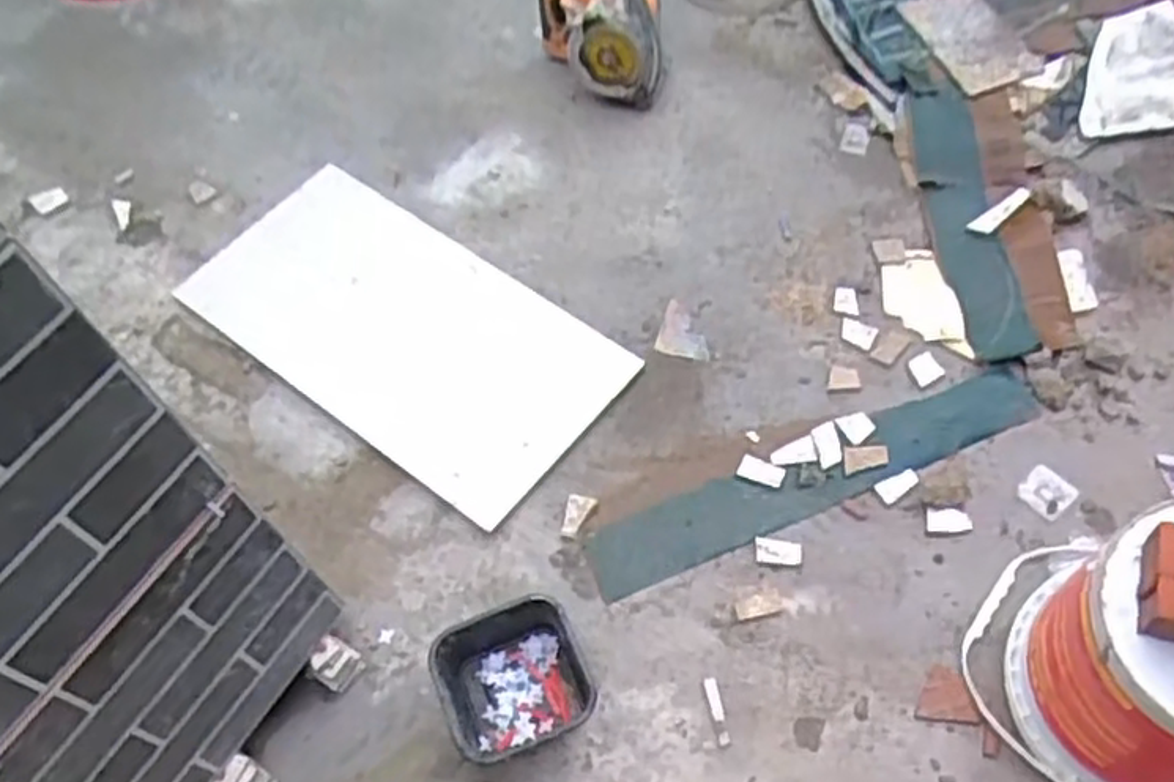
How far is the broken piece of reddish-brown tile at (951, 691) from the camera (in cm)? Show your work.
Edges: (914, 716), (980, 716)
Physical span ~ 7.6 cm
Span in the image = 980 - 914 = 66 px
Focal length ~ 1010 px
Depth = focal length * physical span / span in the image = 1010 * 7.6 / 66 = 116.3 cm
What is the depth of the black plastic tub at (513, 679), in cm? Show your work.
Edges: (442, 708), (579, 649)
Physical span ~ 17.1 cm
Span in the image = sqrt((579 - 442)**2 + (708 - 649)**2) = 149 px
Depth = focal length * physical span / span in the image = 1010 * 17.1 / 149 = 115.9 cm
